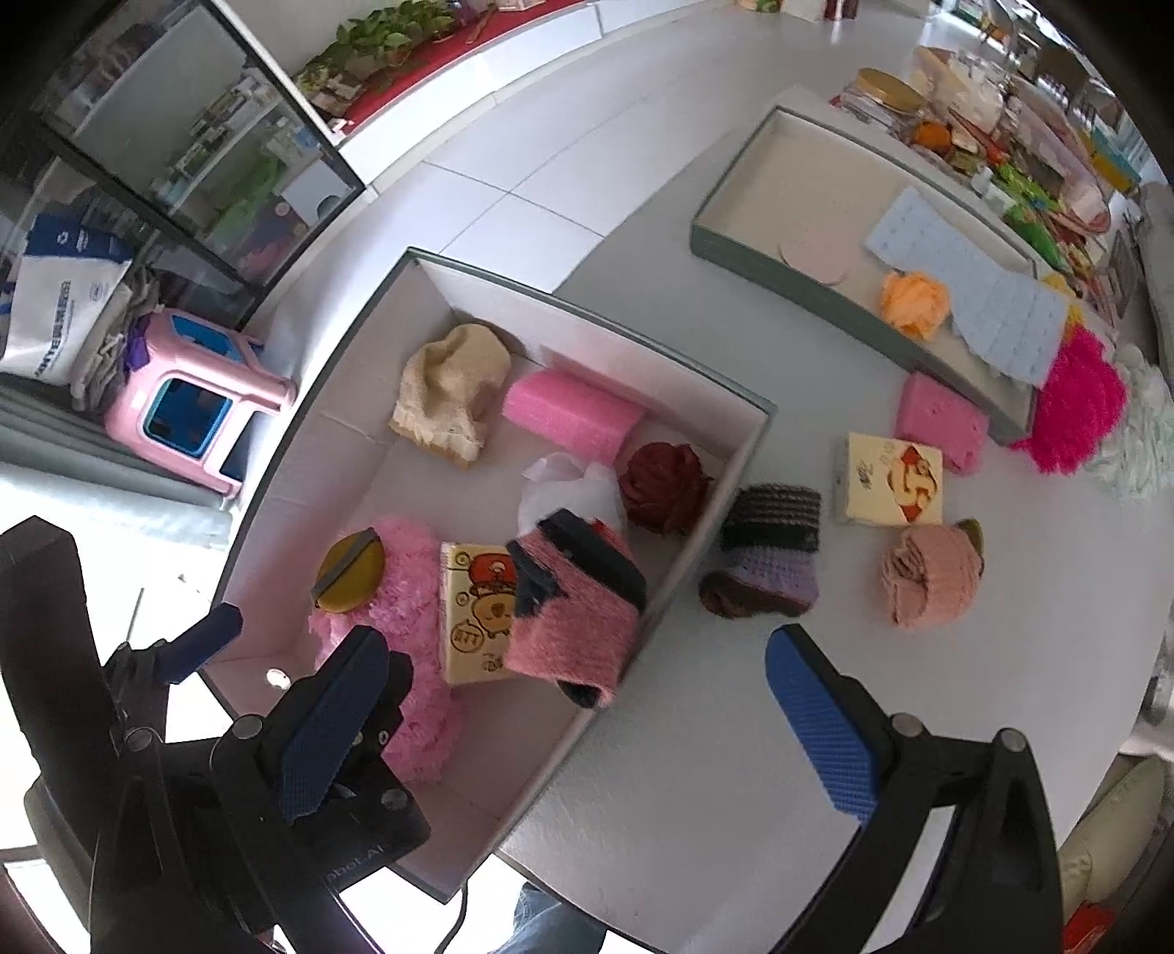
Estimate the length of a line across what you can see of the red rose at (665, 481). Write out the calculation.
Actual span ≈ 4.9 cm
Edge pixels: (644, 529), (683, 443)
Apparent span = √((683 - 644)² + (529 - 443)²) = 94 px
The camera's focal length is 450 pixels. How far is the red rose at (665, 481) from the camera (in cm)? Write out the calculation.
Depth = focal length × actual span / apparent span = 450 × 4.9 / 94 = 23.5 cm
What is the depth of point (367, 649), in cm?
9.3
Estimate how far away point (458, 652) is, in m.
0.214
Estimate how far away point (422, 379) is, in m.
0.238
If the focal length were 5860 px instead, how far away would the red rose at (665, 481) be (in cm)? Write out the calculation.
Depth = focal length × actual span / apparent span = 5860 × 4.9 / 94 = 305.5 cm
